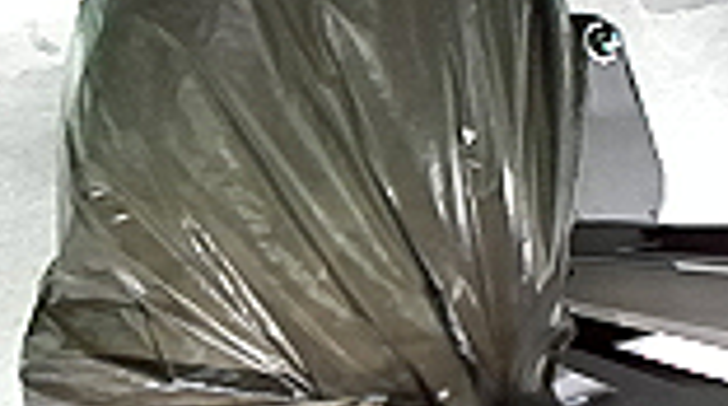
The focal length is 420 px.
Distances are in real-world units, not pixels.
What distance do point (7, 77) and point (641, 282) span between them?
30.73 inches

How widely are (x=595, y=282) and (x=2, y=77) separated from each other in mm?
764

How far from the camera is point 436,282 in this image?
0.445ft

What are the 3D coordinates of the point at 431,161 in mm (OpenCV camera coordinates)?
(22, -14, 137)

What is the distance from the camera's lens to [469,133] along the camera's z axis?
0.139m

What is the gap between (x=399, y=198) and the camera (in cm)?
13.7

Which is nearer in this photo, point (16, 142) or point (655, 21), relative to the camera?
point (16, 142)

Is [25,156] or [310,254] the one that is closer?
[310,254]

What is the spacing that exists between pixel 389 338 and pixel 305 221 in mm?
47

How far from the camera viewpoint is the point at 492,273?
0.447ft

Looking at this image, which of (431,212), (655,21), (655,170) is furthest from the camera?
(655,21)

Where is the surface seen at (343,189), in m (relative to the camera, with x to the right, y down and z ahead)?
(-0.007, -0.005, 0.140)

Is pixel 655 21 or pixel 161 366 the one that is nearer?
pixel 161 366

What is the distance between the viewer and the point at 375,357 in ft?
0.453

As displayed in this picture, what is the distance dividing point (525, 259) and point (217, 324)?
0.354ft

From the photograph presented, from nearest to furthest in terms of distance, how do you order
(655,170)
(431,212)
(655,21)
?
(431,212)
(655,170)
(655,21)

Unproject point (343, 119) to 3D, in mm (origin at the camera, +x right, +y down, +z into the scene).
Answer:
(-7, -28, 142)

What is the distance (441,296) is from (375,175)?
0.044 m

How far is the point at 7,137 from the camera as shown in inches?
23.29

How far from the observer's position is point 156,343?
0.156 metres

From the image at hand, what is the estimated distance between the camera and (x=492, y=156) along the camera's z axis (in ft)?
0.454

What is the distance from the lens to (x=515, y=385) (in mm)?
135

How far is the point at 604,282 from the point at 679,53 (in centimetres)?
108.4
